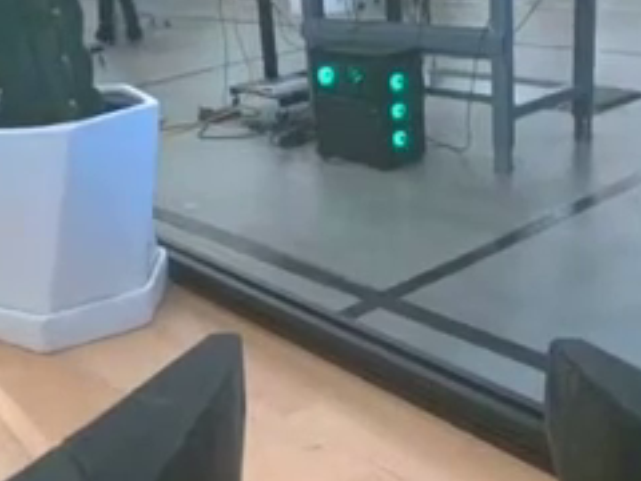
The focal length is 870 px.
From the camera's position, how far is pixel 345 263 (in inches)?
94.86

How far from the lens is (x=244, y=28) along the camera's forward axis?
4.246 meters

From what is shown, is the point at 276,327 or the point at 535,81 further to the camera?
the point at 535,81

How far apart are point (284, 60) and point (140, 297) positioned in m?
3.553

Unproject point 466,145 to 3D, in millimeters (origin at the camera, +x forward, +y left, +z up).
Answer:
(3369, -559, 365)

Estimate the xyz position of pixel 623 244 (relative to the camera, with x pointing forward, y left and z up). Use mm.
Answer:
(2380, -826, -11)

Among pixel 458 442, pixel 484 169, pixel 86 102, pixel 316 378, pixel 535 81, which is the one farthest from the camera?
pixel 535 81

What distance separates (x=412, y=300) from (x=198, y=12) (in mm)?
2695

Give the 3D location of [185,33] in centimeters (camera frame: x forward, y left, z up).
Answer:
(427.4, 66.2, 101.1)

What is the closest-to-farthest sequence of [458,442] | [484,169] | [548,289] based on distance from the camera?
[458,442]
[548,289]
[484,169]

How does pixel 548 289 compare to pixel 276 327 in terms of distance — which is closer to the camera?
pixel 276 327

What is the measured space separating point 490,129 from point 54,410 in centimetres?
311.6

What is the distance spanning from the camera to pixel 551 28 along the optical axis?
4.029 meters

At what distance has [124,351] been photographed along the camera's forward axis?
21.28 inches

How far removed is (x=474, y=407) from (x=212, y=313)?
0.706 feet

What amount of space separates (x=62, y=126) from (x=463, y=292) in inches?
69.96

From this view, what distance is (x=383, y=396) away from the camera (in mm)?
470

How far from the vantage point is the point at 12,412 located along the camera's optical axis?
48.0 centimetres

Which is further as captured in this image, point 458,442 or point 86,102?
point 86,102

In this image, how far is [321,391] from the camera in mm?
480

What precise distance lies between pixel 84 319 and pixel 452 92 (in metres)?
3.117

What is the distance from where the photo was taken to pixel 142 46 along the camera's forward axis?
428.3 centimetres

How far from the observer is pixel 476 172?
10.061ft
